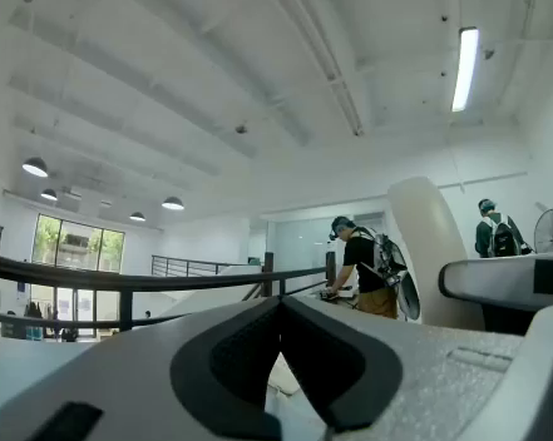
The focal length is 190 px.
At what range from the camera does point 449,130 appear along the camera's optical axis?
7.689 feet

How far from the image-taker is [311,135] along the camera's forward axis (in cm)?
375.6

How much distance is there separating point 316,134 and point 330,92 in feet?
4.588

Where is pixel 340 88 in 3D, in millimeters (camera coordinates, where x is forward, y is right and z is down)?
(2230, 916, -1878)

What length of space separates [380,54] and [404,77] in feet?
1.778

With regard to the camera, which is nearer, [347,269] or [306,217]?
[347,269]

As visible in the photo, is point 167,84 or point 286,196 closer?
point 167,84

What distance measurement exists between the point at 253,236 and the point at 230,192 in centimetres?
182.3

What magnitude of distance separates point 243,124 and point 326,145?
1.920 metres

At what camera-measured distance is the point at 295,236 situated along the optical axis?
5.617 m

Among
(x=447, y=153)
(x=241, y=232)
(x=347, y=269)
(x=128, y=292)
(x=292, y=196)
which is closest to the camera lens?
(x=128, y=292)

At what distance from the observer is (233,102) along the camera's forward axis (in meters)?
2.904

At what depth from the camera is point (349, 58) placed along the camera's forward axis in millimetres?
1757

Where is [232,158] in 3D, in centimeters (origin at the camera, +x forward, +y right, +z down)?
(462.4, -113.9, -158.5)

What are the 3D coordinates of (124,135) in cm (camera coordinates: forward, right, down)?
(327.7, -337.3, -178.2)

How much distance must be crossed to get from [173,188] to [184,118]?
122.98 inches

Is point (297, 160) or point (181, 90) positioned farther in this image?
point (297, 160)

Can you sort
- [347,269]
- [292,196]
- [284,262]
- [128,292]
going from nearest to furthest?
[128,292] < [347,269] < [292,196] < [284,262]

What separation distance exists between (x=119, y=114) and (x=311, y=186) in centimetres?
425.7

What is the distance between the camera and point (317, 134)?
3.681 meters

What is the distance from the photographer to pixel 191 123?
320.5cm

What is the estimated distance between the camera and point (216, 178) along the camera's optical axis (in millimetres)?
5301

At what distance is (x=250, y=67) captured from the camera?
2.208 m
